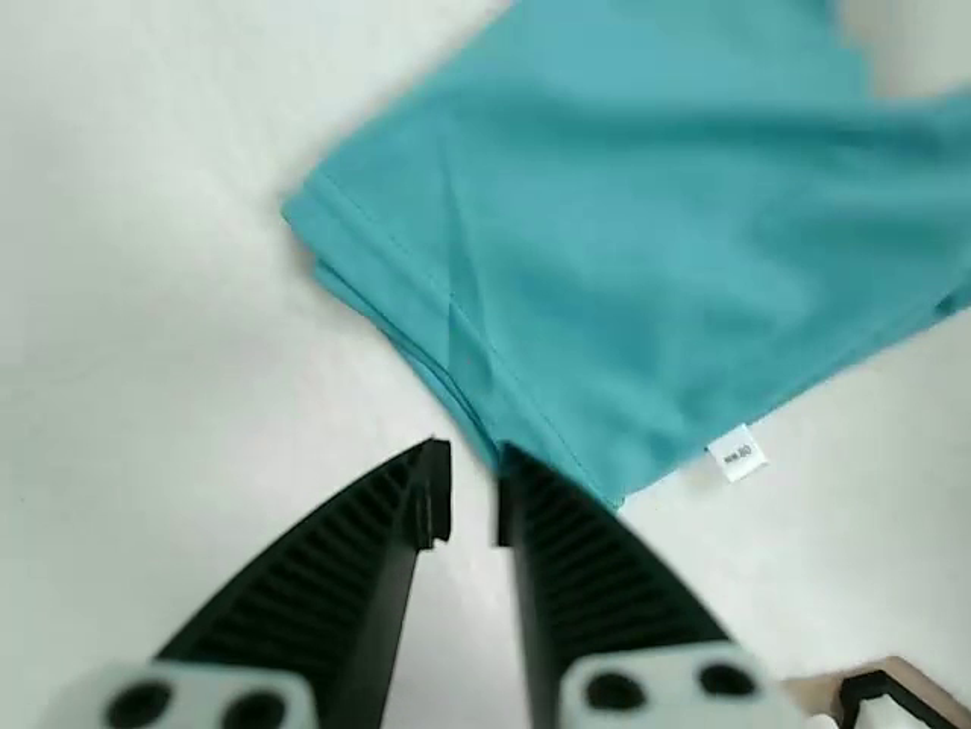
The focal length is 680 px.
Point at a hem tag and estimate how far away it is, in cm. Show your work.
Pixel: (739, 453)
Edge pixels: (725, 434), (749, 473)
Apparent span = √((749 - 725)² + (473 - 434)²) = 46 px
Physical span ≈ 1.5 cm
Depth = focal length × physical span / apparent span = 680 × 1.5 / 46 = 22.2 cm
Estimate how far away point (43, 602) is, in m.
0.278
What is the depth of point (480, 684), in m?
0.258
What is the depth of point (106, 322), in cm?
24.5
